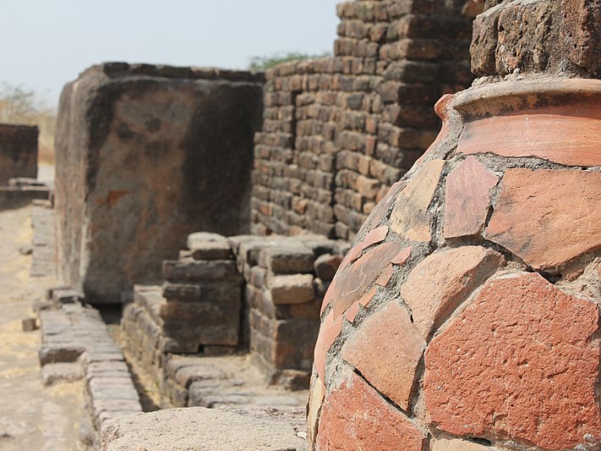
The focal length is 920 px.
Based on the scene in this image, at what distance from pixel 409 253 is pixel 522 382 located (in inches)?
12.8

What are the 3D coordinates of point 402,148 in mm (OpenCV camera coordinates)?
(628, -473, 5645)

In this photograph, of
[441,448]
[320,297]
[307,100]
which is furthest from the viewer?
[307,100]

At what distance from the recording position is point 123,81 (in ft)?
26.8

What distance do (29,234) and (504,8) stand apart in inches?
519

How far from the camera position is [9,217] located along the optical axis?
52.3 ft

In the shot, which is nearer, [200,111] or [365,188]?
[365,188]

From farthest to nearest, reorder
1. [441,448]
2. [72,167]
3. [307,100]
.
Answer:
[72,167]
[307,100]
[441,448]

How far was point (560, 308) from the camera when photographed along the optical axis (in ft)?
4.50

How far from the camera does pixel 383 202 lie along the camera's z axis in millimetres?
1829

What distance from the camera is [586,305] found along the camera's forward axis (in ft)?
4.47

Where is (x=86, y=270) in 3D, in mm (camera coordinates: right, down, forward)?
(-1885, 395, 8132)

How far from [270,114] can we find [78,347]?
305 centimetres

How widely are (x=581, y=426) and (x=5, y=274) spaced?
10020 mm

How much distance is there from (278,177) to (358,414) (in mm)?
6546

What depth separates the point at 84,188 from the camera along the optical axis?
26.8ft

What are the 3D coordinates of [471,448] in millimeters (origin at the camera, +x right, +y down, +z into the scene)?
(265, 347, 1427)

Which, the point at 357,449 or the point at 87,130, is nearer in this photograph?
the point at 357,449

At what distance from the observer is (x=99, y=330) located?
6.99 m

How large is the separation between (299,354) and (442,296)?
4.10 metres

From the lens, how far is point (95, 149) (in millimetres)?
8115

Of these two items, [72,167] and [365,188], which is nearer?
[365,188]

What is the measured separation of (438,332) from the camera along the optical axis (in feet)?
4.85
